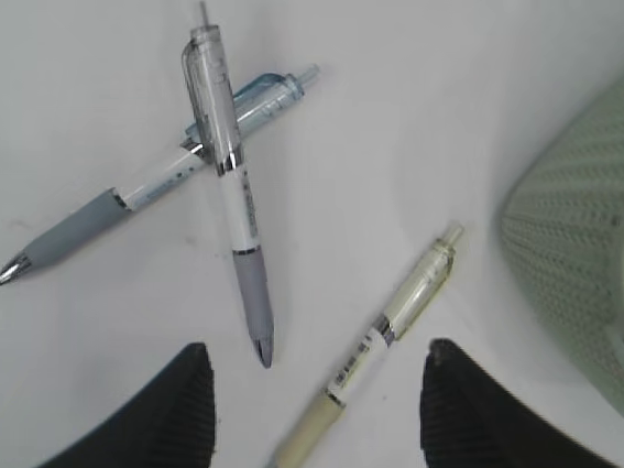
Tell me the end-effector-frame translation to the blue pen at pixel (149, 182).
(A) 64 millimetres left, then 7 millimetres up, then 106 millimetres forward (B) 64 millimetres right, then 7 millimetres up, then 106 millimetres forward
A
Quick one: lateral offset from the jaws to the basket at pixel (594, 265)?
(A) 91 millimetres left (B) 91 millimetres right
B
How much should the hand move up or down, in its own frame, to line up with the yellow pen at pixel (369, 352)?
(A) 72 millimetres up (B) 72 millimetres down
B
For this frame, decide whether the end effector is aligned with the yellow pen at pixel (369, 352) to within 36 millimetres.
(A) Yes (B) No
B
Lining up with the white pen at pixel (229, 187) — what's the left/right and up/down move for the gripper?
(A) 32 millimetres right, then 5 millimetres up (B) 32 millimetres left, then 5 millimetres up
B
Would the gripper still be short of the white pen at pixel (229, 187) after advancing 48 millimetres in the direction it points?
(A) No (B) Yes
B
